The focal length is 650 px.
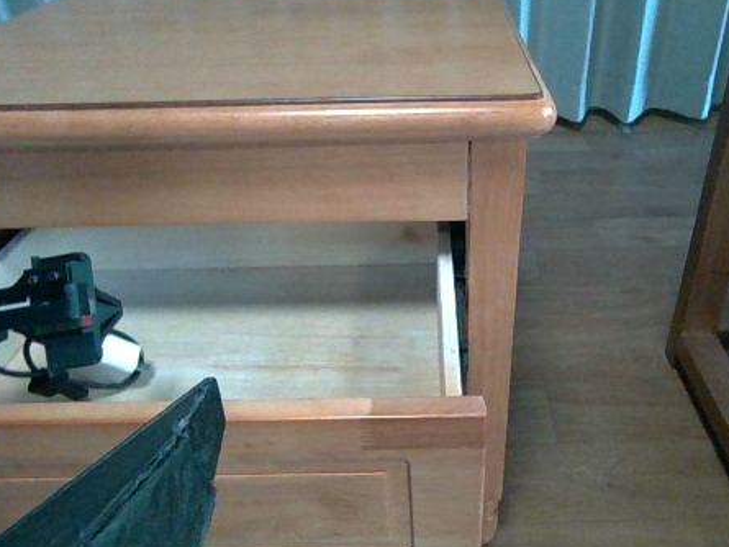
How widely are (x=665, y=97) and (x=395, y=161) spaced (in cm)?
141.5

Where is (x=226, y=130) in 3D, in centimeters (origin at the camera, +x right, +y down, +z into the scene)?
(-8.5, -8.9, 41.2)

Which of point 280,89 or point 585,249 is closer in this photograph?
point 280,89

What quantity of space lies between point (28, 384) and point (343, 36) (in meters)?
0.358

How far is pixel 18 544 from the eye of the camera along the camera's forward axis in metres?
0.068

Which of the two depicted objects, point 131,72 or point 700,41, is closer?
point 131,72

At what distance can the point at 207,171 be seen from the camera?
17.32 inches

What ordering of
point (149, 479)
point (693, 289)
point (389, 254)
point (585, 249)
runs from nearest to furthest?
point (149, 479) → point (389, 254) → point (693, 289) → point (585, 249)

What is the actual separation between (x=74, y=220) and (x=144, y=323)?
0.117 meters

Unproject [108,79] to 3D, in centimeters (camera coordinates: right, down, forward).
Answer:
(-17.7, -13.5, 46.4)

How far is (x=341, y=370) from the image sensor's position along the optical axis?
493mm

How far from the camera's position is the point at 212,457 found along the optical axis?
0.317 feet

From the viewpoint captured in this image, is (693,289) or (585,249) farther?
(585,249)

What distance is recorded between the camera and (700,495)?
2.315ft

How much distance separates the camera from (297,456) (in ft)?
1.082

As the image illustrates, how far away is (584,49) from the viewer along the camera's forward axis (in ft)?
4.916

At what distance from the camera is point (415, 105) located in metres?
0.402

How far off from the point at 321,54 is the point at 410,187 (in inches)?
5.40

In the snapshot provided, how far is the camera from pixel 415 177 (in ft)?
1.418

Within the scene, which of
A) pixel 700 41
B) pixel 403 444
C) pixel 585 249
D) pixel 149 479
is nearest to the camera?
pixel 149 479

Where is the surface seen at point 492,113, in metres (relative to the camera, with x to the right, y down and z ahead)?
(0.079, -0.099, 0.395)

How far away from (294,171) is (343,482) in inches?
7.99

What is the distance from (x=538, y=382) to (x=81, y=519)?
33.63 inches
